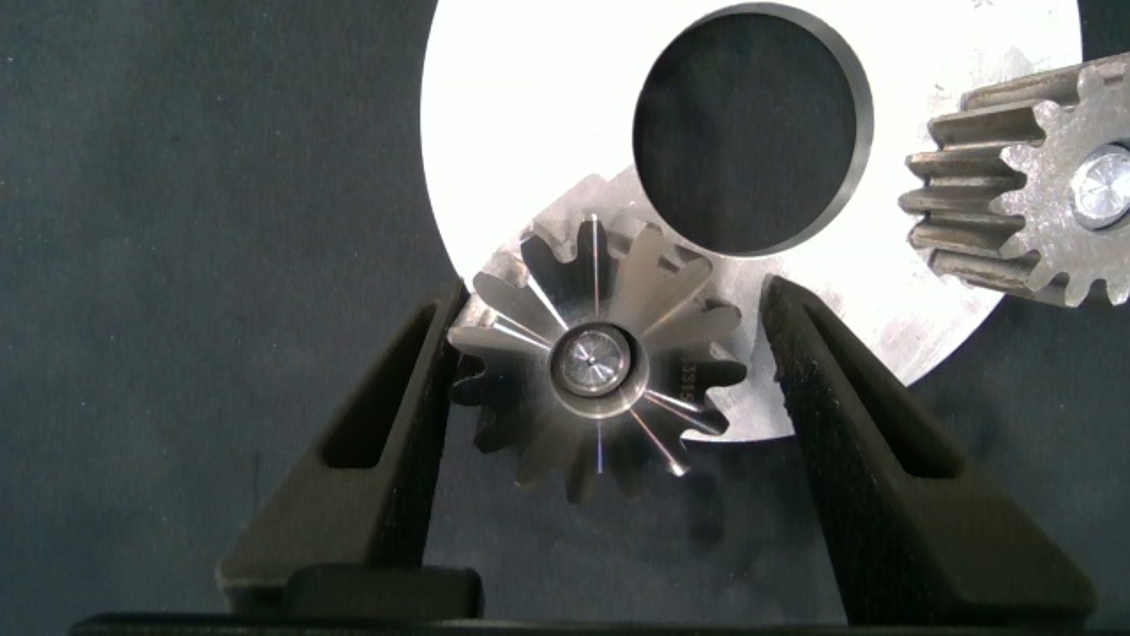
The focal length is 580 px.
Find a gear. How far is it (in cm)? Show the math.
Position in the image: (1021, 200)
Edge pixels: (1015, 80), (1015, 294)
Apparent size = 294 − 80 = 214 px
Real size ≈ 4.0 cm
Depth = focal length × real size ÷ apparent size = 580 × 4.0 ÷ 214 = 10.8 cm
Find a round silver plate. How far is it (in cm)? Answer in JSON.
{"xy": [539, 62], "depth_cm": 11.3}
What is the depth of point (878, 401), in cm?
9.0
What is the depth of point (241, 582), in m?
0.063
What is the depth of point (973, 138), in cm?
11.1
